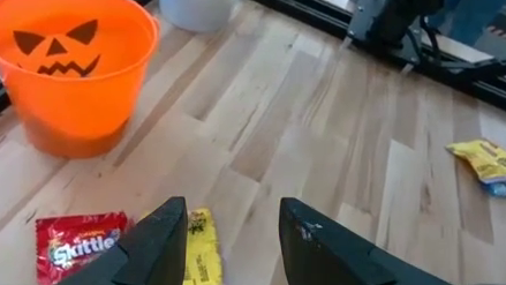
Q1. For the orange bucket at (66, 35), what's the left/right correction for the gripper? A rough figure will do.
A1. Just about 156 mm left.

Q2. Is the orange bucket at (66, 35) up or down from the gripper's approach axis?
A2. Move up.

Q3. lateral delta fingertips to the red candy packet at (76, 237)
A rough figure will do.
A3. 117 mm left, roughly.

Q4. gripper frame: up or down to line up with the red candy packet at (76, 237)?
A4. Go down.

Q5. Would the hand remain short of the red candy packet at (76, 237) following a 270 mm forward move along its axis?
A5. No

